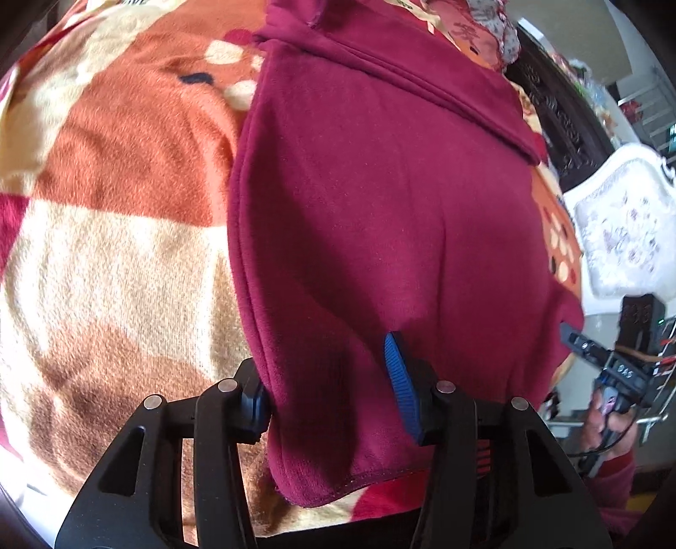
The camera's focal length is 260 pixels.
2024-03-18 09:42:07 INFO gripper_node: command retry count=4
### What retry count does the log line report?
The log line reports a retry count of 4.

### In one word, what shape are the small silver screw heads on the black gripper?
Round

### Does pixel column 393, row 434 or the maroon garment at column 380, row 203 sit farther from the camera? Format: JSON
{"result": "maroon garment at column 380, row 203"}

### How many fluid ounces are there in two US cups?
There are 16 US fluid ounces in two US cups.

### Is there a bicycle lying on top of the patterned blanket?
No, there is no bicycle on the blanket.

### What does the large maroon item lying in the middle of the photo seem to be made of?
It seems to be made of soft fabric.

